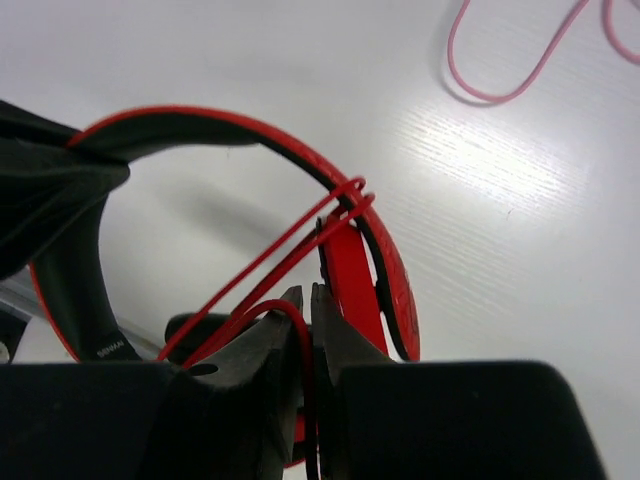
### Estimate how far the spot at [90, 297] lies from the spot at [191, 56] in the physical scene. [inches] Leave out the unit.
9.4

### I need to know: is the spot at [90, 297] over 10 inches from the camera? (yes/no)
No.

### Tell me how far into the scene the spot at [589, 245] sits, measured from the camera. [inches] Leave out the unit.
12.9

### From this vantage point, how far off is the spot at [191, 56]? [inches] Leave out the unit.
13.8

